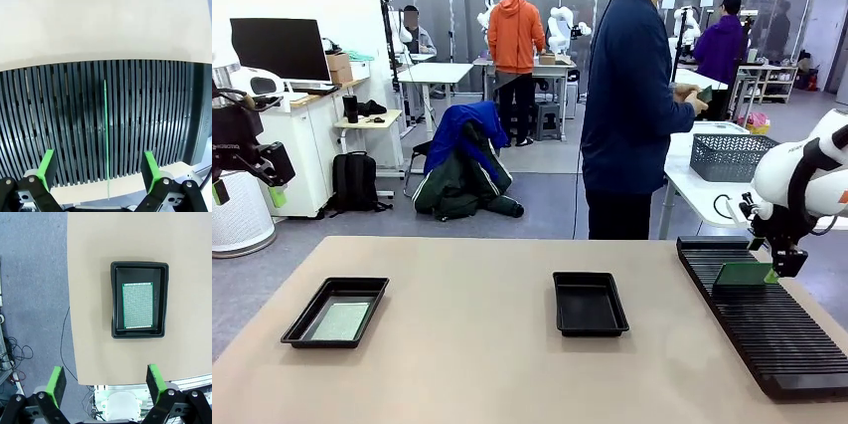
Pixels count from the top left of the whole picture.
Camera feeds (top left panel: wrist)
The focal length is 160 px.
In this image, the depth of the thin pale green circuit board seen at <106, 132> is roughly 0.207 metres.
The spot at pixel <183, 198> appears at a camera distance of 0.084 metres.
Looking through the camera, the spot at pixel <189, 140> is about 0.242 metres away.
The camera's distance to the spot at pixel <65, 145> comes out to 0.199 metres.
